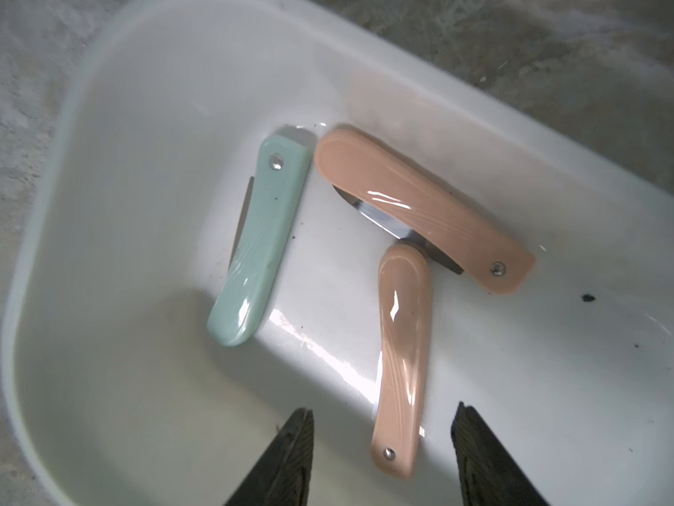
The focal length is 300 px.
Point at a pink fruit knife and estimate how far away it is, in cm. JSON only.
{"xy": [403, 354], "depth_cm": 13.2}
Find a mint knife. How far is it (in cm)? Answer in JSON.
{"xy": [257, 247], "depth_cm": 13.7}
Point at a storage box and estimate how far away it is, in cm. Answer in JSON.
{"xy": [591, 382], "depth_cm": 12.8}
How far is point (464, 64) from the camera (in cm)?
12.1
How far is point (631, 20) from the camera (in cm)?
11.1
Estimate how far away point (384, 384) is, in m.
0.137
